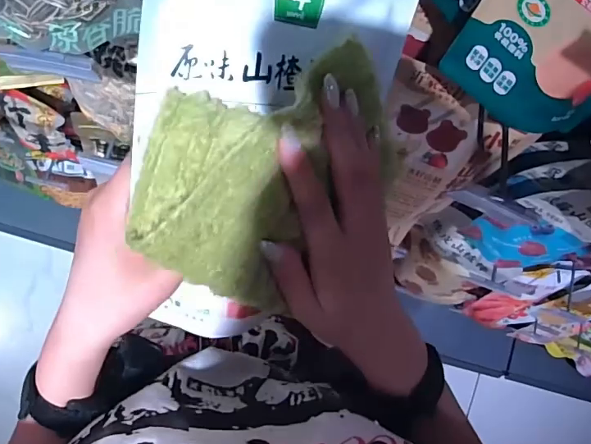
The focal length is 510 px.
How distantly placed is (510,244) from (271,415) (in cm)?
47.9

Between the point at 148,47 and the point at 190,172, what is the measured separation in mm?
61

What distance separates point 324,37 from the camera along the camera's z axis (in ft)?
0.808

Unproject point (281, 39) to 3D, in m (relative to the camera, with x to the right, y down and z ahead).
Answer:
(-0.003, -0.086, 0.231)

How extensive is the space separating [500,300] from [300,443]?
0.757m

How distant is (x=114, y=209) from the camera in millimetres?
236

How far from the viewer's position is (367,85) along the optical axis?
263mm

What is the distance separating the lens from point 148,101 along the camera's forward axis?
8.48 inches

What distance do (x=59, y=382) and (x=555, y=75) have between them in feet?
1.319

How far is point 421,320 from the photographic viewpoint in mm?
1195

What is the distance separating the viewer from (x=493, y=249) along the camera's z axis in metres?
0.669

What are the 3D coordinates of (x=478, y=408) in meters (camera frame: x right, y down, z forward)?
(0.647, 0.589, 1.541)

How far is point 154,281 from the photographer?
245 mm

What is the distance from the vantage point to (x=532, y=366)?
1.407 meters

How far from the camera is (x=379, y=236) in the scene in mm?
296

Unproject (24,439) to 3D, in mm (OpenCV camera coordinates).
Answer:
(-175, 147, 279)

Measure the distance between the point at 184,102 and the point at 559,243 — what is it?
22.63 inches

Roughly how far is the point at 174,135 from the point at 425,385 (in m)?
0.241
